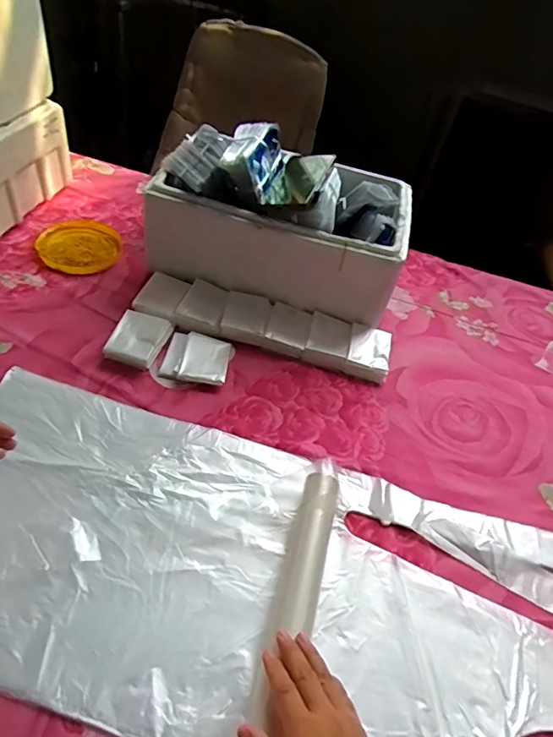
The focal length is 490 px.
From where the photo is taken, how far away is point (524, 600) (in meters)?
0.535

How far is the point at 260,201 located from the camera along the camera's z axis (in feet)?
2.349

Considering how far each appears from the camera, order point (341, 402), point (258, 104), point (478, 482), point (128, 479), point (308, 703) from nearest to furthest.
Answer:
point (308, 703) → point (128, 479) → point (478, 482) → point (341, 402) → point (258, 104)

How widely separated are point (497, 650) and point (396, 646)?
0.104m

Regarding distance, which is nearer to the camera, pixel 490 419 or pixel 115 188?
pixel 490 419

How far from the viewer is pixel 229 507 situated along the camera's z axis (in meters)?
0.548

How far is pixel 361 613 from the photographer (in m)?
0.498

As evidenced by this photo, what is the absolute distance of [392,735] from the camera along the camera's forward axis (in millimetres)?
430

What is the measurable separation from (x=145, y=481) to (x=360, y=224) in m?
0.466

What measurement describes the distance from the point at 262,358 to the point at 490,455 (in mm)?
345

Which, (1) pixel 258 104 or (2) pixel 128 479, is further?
(1) pixel 258 104

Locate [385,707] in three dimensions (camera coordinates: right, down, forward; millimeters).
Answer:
(99, 309, 445)

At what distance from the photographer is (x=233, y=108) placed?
1507 mm

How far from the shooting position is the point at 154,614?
0.473 metres

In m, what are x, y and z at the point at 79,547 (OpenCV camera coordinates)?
(-0.202, 0.183, 0.500)

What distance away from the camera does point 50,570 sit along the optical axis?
0.482m

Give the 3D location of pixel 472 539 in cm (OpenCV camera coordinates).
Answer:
(22.7, 19.9, 56.9)

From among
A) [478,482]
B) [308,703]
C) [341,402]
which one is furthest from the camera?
[341,402]

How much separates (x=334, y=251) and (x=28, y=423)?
1.522 feet

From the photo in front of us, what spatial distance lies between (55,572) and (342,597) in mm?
289

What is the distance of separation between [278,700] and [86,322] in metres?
0.550

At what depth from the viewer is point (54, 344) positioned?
0.695 meters
